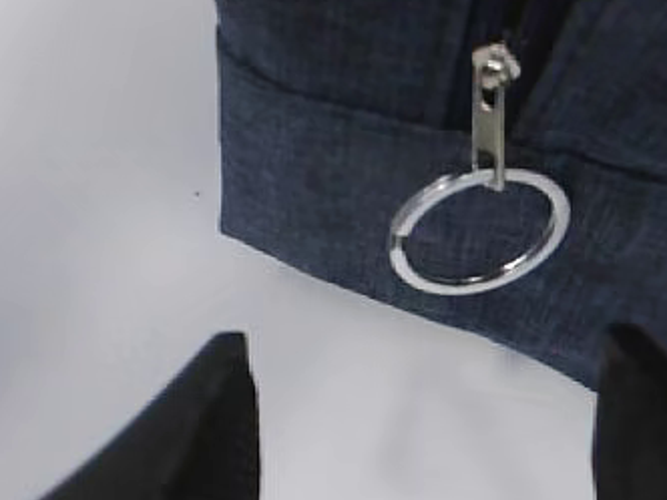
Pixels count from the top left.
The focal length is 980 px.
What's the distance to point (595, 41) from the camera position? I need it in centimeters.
Approx. 12.3 cm
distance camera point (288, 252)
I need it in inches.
Approx. 8.4 in
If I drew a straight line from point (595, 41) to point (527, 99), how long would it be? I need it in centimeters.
Approx. 1.7 cm
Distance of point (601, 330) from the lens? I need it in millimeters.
Approx. 189 mm
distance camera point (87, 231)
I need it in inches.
Approx. 10.4 in
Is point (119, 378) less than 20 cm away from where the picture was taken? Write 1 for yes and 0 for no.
0
